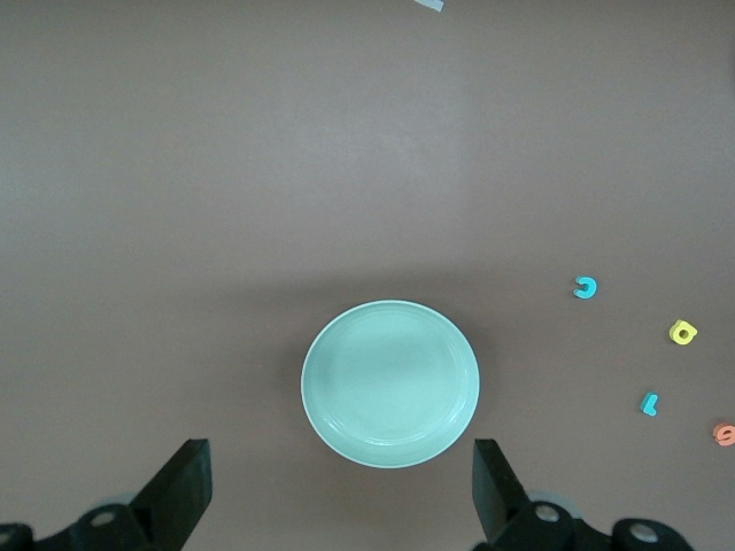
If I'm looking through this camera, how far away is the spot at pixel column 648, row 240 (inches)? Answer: 19.5 inches
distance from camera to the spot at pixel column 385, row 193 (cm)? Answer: 48.1 centimetres
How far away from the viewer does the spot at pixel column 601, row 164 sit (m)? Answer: 0.480 metres
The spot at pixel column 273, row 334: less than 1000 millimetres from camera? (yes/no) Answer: Yes
